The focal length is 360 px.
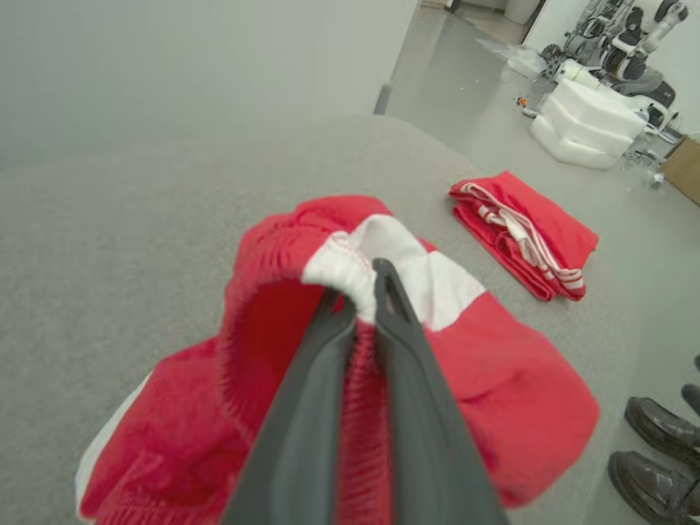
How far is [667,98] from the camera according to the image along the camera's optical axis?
8.452ft

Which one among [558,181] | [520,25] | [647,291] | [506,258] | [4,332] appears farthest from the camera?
[520,25]

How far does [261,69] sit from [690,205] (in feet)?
7.78

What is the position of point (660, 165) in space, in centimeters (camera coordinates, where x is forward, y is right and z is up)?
(205.8, 188.0, 58.8)

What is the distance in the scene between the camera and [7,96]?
0.47 meters

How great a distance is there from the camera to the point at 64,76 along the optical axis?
49.7cm

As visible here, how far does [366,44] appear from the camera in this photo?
0.88 meters

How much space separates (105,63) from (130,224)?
1.420 feet

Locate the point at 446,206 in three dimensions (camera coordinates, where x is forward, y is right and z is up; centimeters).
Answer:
(41.8, 11.4, 6.6)

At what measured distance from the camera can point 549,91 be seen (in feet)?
8.70

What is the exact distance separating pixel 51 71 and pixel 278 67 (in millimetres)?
410

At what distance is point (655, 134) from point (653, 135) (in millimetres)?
35

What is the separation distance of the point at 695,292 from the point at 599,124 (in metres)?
0.85

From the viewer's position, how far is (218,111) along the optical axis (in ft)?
2.37

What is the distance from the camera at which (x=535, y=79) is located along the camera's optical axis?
2794 mm

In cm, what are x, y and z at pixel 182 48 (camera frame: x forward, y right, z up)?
(58.6, -28.5, 36.5)

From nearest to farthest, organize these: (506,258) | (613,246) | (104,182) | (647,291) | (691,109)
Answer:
(104,182)
(506,258)
(647,291)
(613,246)
(691,109)

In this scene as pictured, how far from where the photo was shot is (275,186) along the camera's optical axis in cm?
34.6

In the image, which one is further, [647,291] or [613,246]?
[613,246]

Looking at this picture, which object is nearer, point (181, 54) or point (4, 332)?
point (4, 332)

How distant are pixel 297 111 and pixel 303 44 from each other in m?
0.16

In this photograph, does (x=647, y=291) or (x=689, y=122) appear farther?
(x=689, y=122)

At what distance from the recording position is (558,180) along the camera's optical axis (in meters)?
1.62
